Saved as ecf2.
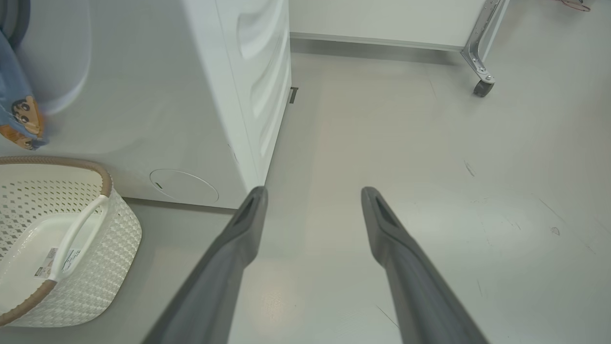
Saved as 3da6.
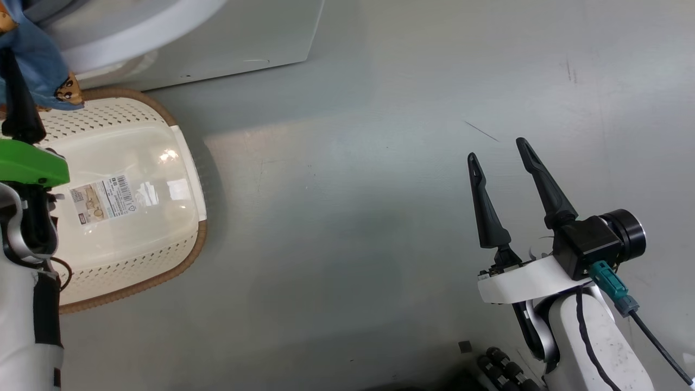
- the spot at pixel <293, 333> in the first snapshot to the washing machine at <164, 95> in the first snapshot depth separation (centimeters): 9.2
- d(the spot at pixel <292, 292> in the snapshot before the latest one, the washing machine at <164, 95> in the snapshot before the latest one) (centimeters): 32.1
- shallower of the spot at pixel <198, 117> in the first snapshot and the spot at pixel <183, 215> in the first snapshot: spot at pixel <198, 117> in the first snapshot
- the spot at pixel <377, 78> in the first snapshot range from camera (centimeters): 77.8
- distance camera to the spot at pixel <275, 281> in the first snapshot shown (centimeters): 37.7
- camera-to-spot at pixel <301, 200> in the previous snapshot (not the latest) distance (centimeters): 47.4
